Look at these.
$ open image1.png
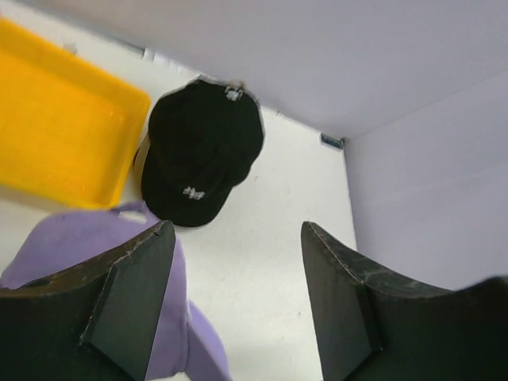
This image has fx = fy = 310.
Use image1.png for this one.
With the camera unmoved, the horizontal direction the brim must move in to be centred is right.
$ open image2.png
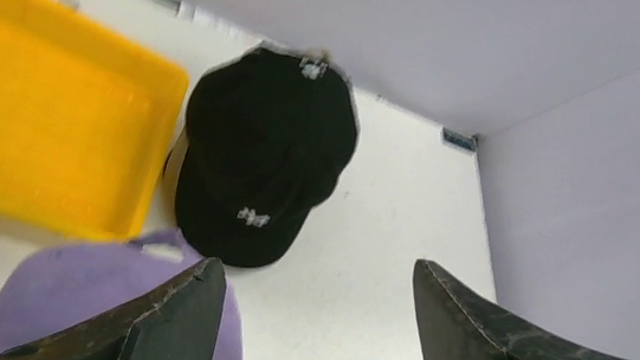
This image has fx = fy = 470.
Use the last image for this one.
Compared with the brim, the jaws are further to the right in the image.
